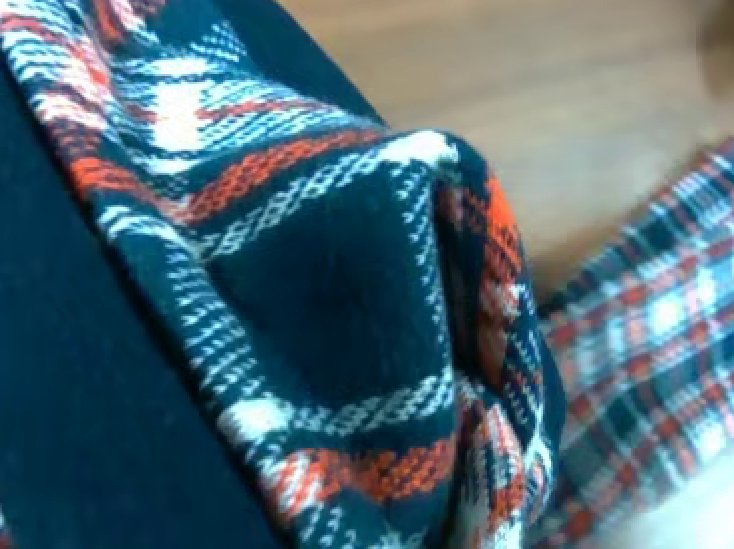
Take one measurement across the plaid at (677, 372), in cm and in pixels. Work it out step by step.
Real span ≈ 12.1 cm
Endpoints: (593, 260), (730, 442)
Span in the image = √((730 - 593)² + (442 - 260)²) = 228 px
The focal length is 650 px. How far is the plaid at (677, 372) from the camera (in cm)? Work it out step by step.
Depth = focal length · real span / span in the image = 650 · 12.1 / 228 = 34.5 cm
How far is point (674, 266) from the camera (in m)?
0.334
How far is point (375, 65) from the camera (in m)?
0.327
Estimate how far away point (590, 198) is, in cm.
36.5
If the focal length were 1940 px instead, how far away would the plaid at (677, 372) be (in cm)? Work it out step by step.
Depth = focal length · real span / span in the image = 1940 · 12.1 / 228 = 103.0 cm
